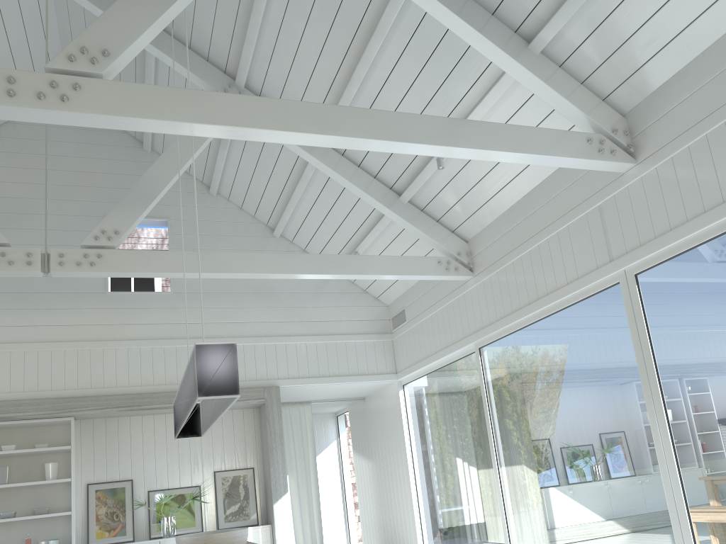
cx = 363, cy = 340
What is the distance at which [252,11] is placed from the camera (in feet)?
17.2

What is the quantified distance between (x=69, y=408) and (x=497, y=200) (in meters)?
5.09

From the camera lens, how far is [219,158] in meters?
7.39

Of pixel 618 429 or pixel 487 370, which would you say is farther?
pixel 487 370

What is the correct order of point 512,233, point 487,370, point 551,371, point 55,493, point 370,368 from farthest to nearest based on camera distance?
point 370,368 → point 55,493 → point 487,370 → point 512,233 → point 551,371

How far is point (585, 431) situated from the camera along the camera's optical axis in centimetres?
503

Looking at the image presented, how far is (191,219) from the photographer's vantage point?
804 cm

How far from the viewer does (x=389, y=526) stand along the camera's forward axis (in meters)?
8.87

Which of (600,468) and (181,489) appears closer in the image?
(600,468)

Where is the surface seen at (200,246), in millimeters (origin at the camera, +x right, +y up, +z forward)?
(-2072, 1199, 7993)

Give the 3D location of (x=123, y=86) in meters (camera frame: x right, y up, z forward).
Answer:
(-1.25, 1.32, 3.26)

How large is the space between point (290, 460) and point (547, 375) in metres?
4.68

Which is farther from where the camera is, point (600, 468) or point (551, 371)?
point (551, 371)

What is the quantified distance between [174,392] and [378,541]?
3.91m

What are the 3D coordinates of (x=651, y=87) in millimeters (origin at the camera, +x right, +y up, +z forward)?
(1951, 1715, 4231)

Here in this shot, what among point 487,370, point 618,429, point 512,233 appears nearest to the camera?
point 618,429

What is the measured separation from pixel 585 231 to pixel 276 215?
4296 mm

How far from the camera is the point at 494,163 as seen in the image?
216 inches

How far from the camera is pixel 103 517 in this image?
7.14m

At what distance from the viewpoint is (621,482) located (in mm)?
4670

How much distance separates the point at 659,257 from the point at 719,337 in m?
0.71

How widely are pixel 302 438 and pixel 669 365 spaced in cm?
589

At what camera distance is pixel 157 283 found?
438 inches
